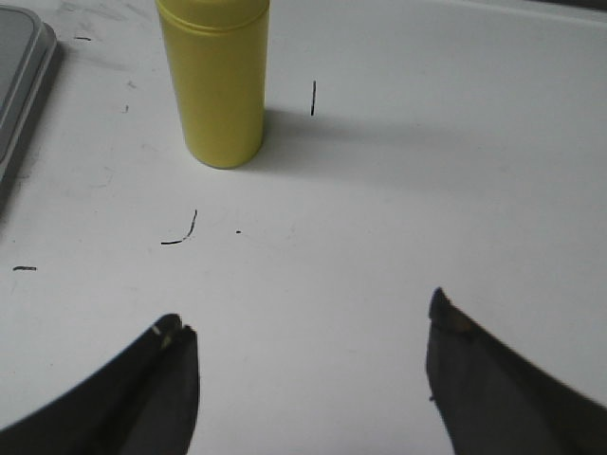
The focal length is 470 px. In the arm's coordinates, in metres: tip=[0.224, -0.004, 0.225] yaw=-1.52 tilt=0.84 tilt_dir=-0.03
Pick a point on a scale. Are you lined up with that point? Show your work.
Scale: pixel (28, 42)
Going straight down, the gripper lands at: (282, 415)
Error right in the picture: about -0.199 m
Error up in the picture: about 0.262 m
Picture right, in the arm's axes = (cos(yaw), sin(yaw)) = (cos(-1.52), sin(-1.52)) = (0.051, -0.999)
Picture up, in the arm's axes = (-sin(yaw), cos(yaw)) = (0.999, 0.051)
Move = error right * picture right + error up * picture up = -0.199 * (0.051, -0.999) + 0.262 * (0.999, 0.051) = (0.252, 0.212) m
New position = tip + move = (0.224, -0.004) + (0.252, 0.212) = (0.476, 0.208) m
Distance to move = sqrt(0.252^2 + 0.212^2) = 0.329 m
Lined up (within 0.02 m)? 0.329 >= 0.02, so no
